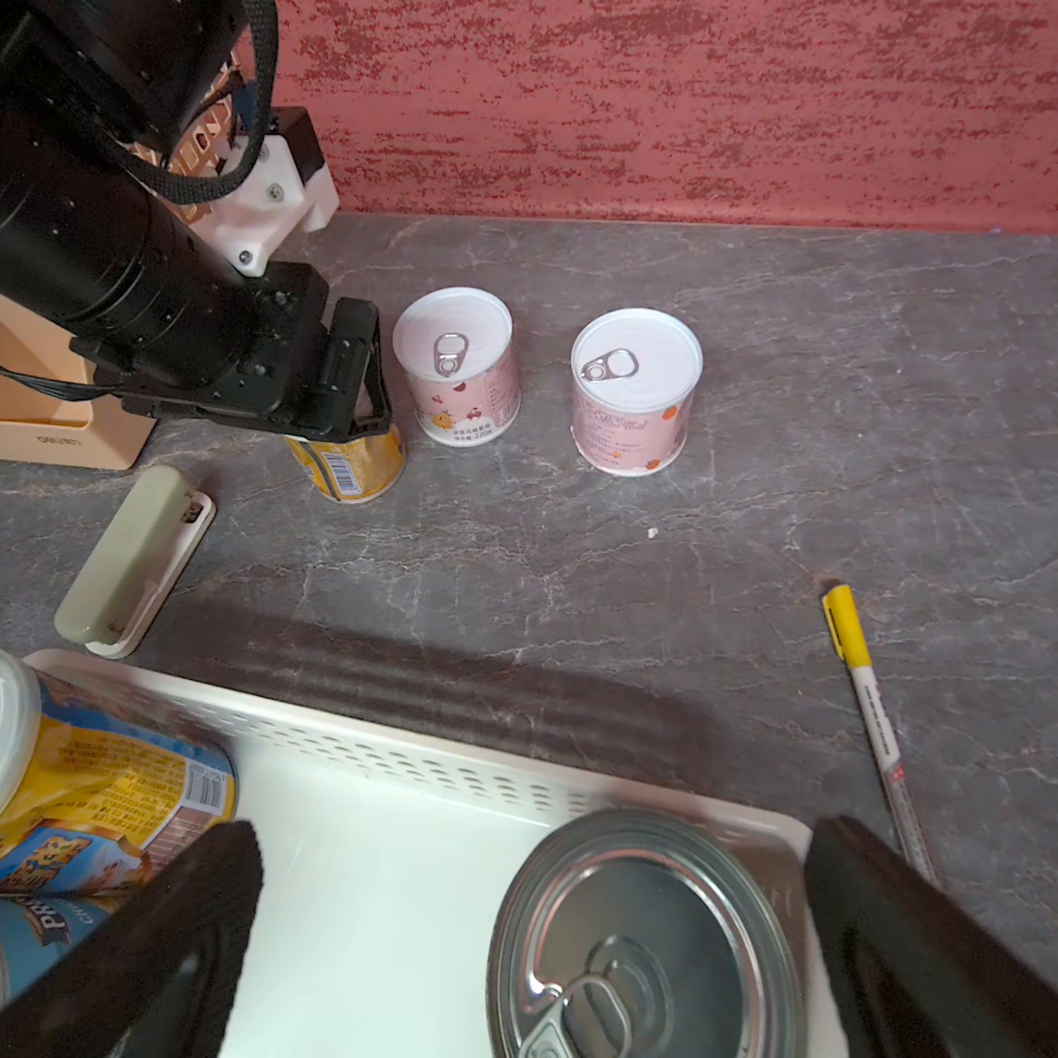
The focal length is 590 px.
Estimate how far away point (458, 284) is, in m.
0.484
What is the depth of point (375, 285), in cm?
49.3
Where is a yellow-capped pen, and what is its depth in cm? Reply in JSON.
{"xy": [842, 604], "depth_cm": 31.6}
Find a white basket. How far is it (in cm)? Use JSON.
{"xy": [401, 824], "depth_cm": 28.9}
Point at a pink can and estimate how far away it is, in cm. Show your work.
Position in the image: (636, 361)
Edges: (575, 391), (692, 391)
Apparent size = 692 - 575 = 117 px
True size: about 6.6 cm
Depth = focal length * true size / apparent size = 590 * 6.6 / 117 = 33.3 cm
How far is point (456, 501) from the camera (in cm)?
38.2
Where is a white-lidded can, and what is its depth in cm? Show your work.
Position in the image: (454, 332)
Edges: (409, 385), (513, 348)
Apparent size = sqrt((513 - 409)^2 + (385 - 348)^2) = 110 px
True size: about 6.7 cm
Depth = focal length * true size / apparent size = 590 * 6.7 / 110 = 35.9 cm
